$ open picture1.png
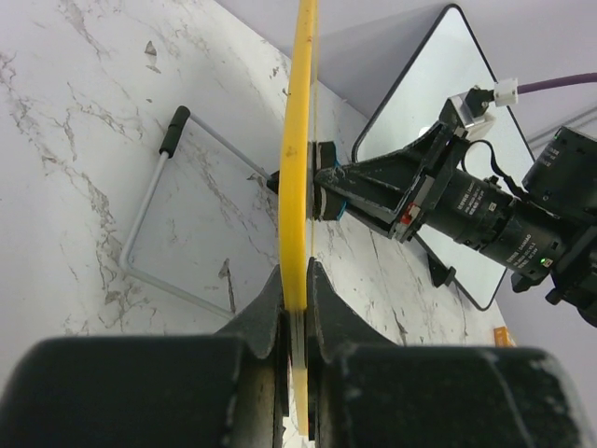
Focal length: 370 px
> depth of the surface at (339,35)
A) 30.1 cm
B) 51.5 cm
B)
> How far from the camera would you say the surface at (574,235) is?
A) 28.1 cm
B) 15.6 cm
A)
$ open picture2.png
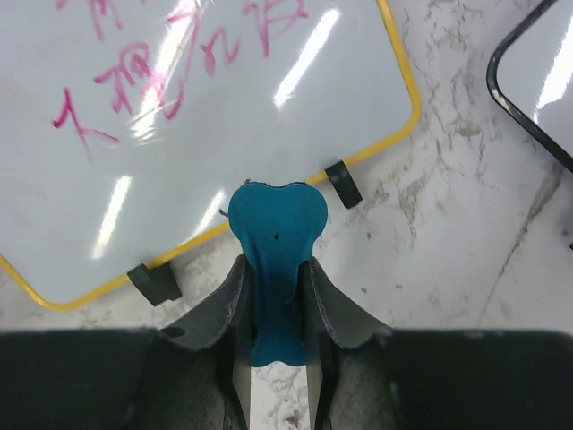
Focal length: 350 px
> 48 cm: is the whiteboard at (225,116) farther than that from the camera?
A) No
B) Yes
A)
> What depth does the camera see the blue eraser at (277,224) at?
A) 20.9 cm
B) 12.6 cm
B)
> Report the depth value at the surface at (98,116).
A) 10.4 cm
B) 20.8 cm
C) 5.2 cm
B)
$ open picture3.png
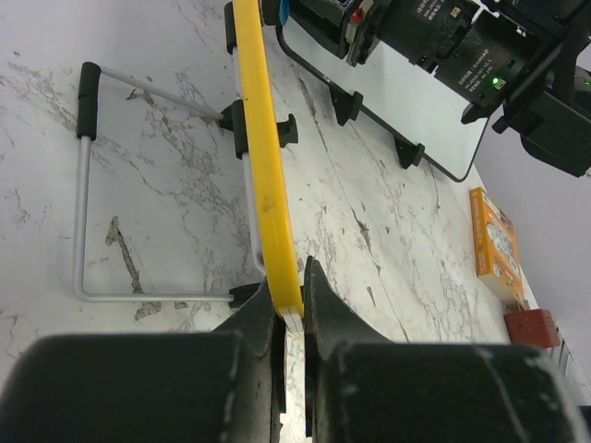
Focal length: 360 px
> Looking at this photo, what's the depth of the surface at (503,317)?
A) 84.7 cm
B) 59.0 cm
B)
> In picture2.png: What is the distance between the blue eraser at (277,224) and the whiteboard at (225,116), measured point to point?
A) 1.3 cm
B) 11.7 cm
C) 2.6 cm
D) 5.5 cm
B)
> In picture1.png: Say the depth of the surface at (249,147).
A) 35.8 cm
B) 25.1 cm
A)
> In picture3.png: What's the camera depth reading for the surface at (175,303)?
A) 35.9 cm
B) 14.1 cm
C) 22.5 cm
C)
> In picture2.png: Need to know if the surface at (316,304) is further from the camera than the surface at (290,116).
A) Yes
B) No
B)
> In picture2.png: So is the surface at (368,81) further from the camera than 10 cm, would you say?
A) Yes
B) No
A)
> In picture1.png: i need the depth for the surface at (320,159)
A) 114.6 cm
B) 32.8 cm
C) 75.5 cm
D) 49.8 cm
B)
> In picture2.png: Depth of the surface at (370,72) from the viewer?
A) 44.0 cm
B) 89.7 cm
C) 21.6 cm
C)
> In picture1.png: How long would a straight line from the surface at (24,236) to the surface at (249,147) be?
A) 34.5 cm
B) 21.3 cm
B)
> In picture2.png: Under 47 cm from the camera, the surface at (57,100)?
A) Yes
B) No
A)
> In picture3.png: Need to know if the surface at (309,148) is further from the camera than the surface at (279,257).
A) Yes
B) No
A)
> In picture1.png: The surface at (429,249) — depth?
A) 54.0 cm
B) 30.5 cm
A)
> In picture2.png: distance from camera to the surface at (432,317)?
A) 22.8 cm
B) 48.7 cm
A)
